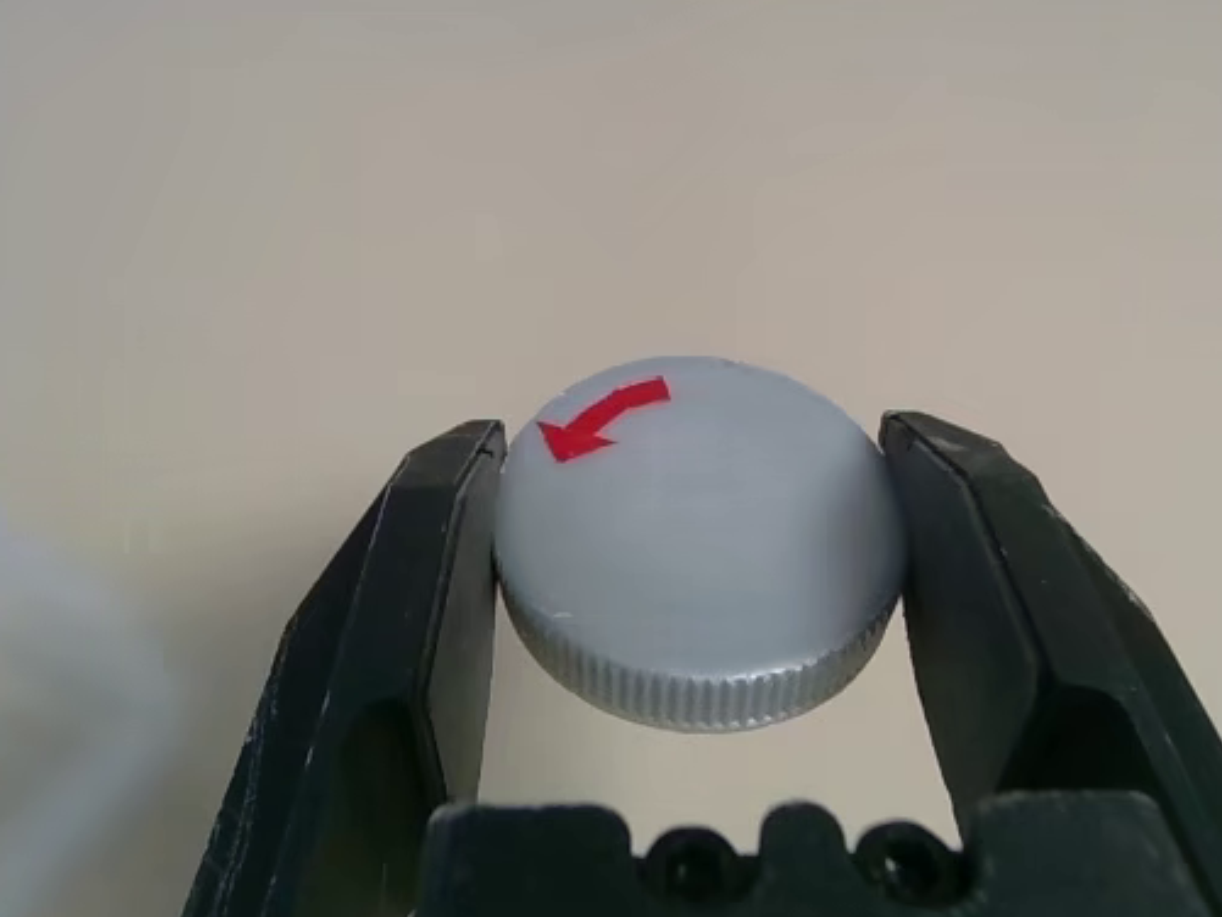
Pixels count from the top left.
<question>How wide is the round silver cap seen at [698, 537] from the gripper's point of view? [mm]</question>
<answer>I'd estimate 47 millimeters.</answer>
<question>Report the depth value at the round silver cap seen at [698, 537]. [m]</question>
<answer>That's 0.109 meters.</answer>
